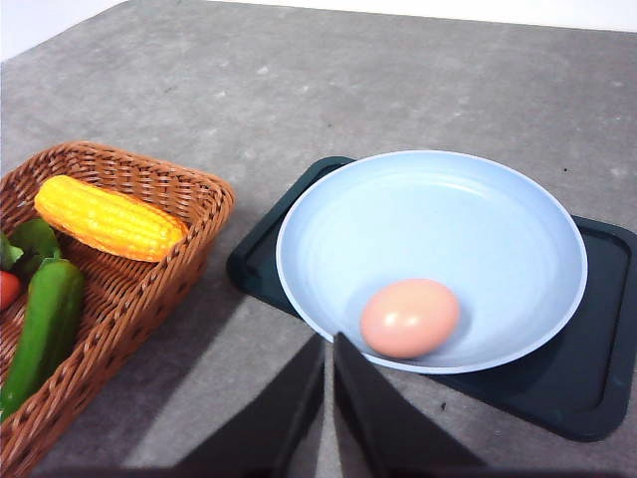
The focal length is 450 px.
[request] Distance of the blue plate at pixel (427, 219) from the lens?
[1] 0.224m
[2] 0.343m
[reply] 2
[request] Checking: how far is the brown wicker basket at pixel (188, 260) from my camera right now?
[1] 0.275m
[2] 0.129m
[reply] 1
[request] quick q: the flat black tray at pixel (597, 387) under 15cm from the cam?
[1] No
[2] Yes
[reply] 1
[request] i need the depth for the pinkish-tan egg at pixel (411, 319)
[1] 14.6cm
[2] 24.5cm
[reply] 2
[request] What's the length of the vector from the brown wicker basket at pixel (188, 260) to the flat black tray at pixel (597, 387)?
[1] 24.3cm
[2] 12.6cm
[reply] 1
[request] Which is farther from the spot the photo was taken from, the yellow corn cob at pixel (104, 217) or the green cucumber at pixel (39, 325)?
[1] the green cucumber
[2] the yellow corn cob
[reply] 2
